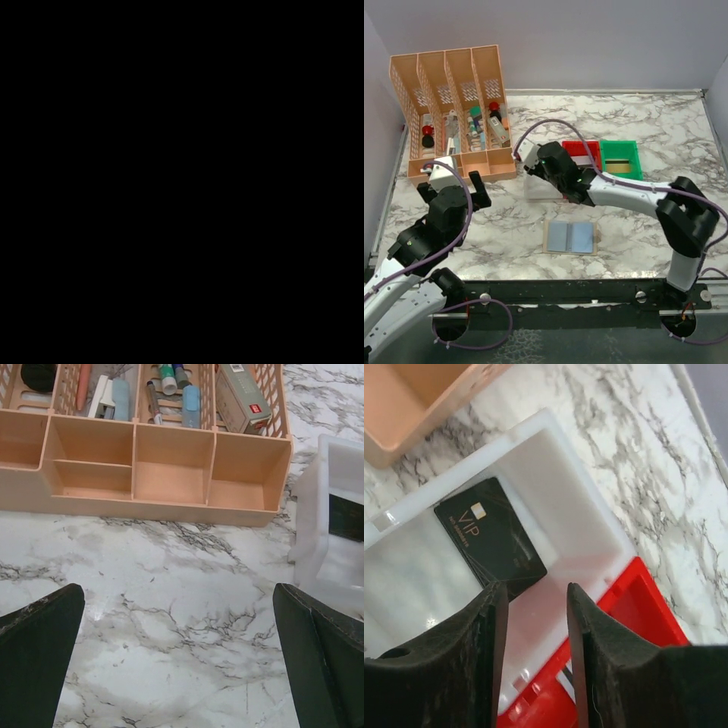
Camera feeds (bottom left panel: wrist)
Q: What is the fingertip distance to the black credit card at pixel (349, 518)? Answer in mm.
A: Looks like 345 millimetres.
